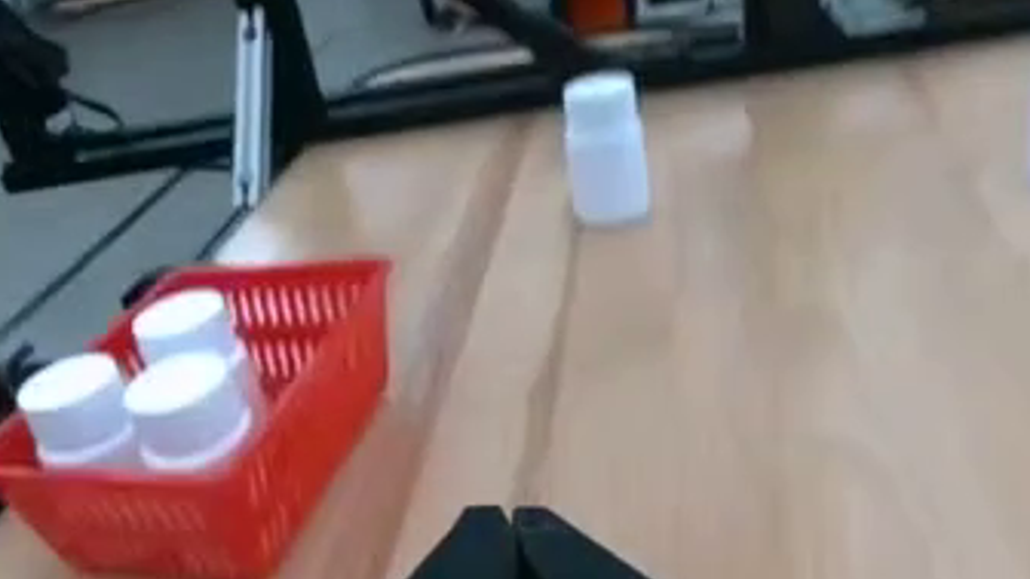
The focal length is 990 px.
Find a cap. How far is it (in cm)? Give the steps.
Location: (72, 396)
Opposite edges: (32, 427), (120, 383)
Size in the image = √((120 − 32)² + (427 − 383)²) = 98 px
Actual size ≈ 3.3 cm
Depth = focal length × actual size ÷ size in the image = 990 × 3.3 ÷ 98 = 33.3 cm
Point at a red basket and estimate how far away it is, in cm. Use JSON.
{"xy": [160, 525], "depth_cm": 33.7}
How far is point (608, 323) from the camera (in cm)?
44.1
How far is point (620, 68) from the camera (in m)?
0.705
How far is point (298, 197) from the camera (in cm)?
67.7
